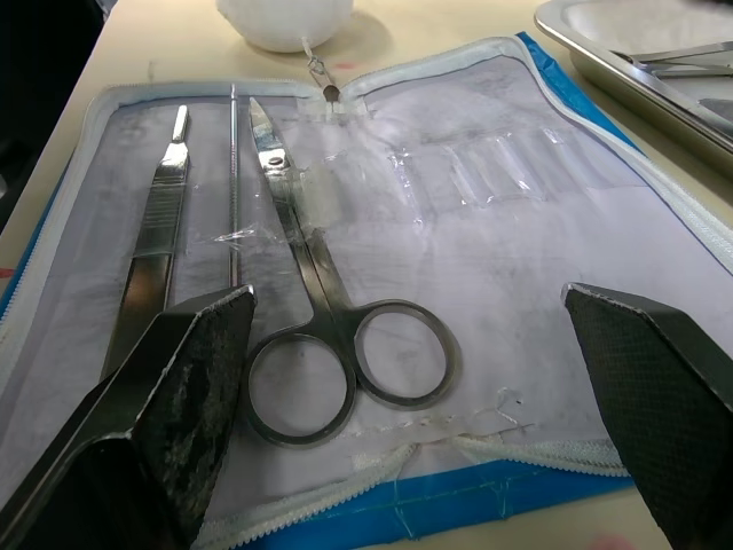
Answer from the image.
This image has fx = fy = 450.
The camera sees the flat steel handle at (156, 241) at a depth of 118 millimeters.
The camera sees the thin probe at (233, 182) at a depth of 136 millimeters.
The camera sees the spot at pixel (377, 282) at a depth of 113 millimeters.
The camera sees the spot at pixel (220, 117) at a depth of 162 millimeters.
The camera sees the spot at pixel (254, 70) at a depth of 201 millimeters.
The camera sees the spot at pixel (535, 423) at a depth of 89 millimeters.
